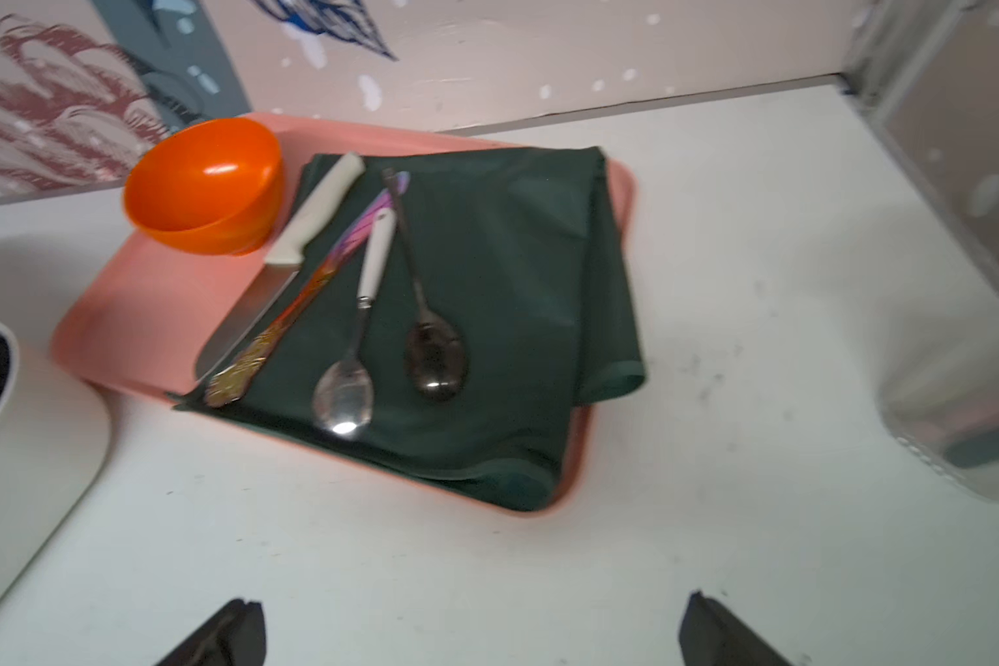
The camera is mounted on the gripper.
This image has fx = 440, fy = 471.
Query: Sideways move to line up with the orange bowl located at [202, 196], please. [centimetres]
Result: 20.7 cm to the left
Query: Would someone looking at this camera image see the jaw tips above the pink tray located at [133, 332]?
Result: no
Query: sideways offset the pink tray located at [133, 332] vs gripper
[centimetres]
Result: 24.8 cm to the left
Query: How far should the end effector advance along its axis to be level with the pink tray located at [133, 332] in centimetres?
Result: around 23.5 cm
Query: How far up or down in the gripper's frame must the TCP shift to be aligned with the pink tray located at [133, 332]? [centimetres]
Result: 3.3 cm down
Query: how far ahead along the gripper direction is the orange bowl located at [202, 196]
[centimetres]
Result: around 29.3 cm
